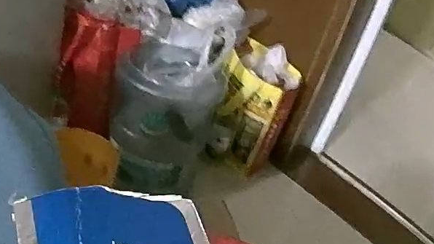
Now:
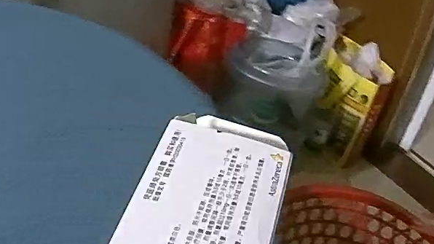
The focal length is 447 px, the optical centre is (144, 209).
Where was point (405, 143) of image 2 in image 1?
[317, 146]
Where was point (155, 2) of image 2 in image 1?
[44, 9]
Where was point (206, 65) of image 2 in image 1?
[98, 74]
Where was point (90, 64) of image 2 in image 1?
out of view
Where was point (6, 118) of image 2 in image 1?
out of view
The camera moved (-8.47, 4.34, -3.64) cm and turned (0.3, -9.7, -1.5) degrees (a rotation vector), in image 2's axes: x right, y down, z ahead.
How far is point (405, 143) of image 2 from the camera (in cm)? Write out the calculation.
In image 1: (317, 146)
Lens distortion: too large to triangulate
Depth by eye ≈ 138.5 cm
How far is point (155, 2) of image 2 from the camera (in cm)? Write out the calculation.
In image 1: (44, 9)
Lens distortion: too large to triangulate
Depth by eye ≈ 101.4 cm
